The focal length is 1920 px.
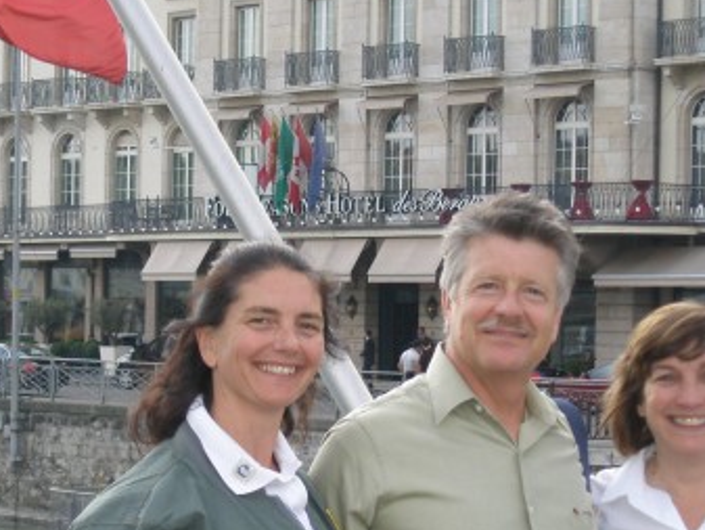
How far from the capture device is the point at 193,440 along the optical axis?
10.3 feet

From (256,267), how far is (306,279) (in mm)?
94

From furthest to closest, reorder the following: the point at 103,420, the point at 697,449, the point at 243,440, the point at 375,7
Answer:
the point at 375,7, the point at 103,420, the point at 697,449, the point at 243,440

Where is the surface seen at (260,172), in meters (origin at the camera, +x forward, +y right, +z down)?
(44.14, -2.11, -2.11)

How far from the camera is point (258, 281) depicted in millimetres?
3319

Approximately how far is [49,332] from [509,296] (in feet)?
155

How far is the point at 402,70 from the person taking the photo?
44.5 meters

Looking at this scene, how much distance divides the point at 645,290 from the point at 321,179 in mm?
7842

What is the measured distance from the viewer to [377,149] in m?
45.2

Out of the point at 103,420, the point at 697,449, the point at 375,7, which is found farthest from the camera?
the point at 375,7

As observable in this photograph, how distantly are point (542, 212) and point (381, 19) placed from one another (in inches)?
1652

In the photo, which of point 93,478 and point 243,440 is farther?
point 93,478

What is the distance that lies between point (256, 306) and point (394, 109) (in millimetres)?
41846

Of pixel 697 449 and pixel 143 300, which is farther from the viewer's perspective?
pixel 143 300

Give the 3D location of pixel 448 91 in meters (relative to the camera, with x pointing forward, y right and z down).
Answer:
(43.72, 2.17, -3.92)

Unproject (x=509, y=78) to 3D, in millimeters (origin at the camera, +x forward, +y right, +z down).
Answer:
(42789, 3468, -4114)

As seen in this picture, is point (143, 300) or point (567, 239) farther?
point (143, 300)

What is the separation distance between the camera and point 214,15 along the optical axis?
4849 centimetres

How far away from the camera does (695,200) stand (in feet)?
131

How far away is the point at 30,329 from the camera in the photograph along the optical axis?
5056 cm

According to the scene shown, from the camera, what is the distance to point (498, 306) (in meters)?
3.65

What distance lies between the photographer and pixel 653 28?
1616 inches

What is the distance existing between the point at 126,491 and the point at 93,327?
156 ft
